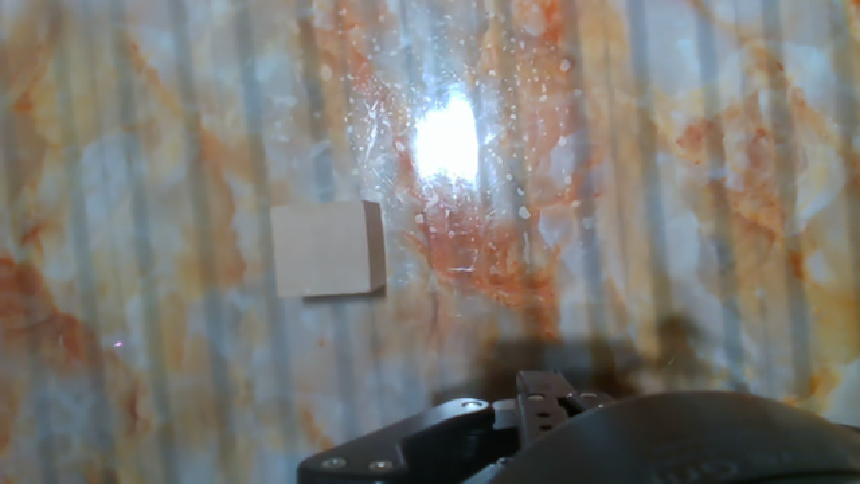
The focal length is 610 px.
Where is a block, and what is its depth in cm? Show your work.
Pixel: (329, 241)
Edges: (274, 252), (384, 245)
Span in pixels = √((384 - 274)² + (252 - 245)²) = 110 px
True span ≈ 7.3 cm
Depth = focal length · true span / span in pixels = 610 · 7.3 / 110 = 40.5 cm
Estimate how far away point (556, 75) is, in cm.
42.2
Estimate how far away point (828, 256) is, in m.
0.418
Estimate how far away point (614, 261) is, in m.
0.424
